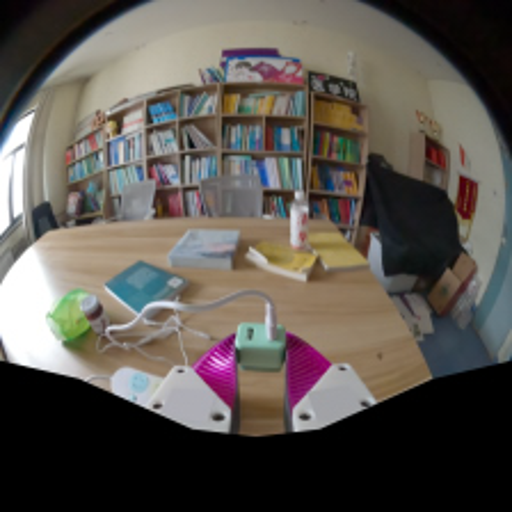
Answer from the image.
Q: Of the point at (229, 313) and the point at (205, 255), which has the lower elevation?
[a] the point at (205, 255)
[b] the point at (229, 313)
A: [b] the point at (229, 313)
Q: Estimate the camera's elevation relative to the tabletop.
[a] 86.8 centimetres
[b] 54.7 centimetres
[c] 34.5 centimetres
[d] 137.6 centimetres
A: [c] 34.5 centimetres
